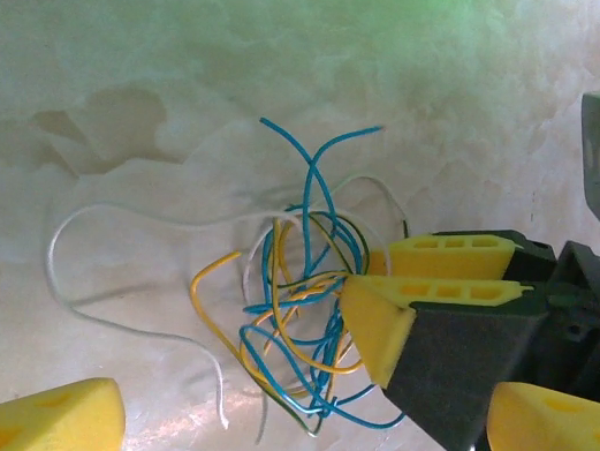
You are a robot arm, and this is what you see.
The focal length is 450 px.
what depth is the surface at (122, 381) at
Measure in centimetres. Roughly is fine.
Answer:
15
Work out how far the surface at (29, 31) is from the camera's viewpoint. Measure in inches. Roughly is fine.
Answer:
5
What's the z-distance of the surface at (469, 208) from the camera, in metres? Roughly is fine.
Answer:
0.26
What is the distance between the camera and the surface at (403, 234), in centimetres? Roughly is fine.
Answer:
23
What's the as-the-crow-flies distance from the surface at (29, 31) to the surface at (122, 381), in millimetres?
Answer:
110
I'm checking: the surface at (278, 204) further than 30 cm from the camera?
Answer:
no
